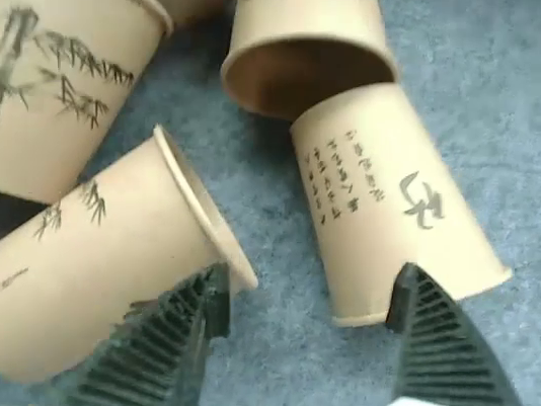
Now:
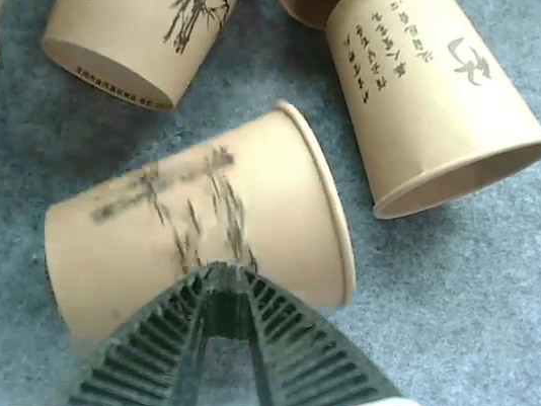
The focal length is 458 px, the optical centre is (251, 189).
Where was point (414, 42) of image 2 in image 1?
[367, 177]
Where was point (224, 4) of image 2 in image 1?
moved
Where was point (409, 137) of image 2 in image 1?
[360, 275]
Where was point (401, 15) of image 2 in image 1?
[356, 147]
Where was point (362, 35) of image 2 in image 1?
[319, 159]
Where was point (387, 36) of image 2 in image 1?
[342, 167]
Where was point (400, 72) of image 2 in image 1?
[353, 207]
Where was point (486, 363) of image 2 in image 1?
out of view
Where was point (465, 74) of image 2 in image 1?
[414, 217]
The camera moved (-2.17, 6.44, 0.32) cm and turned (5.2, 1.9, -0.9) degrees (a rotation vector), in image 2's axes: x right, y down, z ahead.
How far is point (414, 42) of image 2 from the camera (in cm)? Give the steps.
In image 1: (367, 177)
Lens distortion: small
Corrected for the turn = (367, 177) rotated by (-5.2, -1.9, 0.9) degrees = (351, 220)
Parallax in y = 220 - 42 = 178 px
Pixels from centre = 220 - 189 = 31 px
Depth = (focal length * move down - pixels from centre * move ahead) / parallax = (458 * 6.44 - 31 * 0.32) / 178 = (2949.52 - 9.92) / 178 = 2939.6 / 178 = 16.5 cm
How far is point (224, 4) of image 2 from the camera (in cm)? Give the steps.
In image 1: it moved, so can't triangulate
Depth: about 17.5 cm
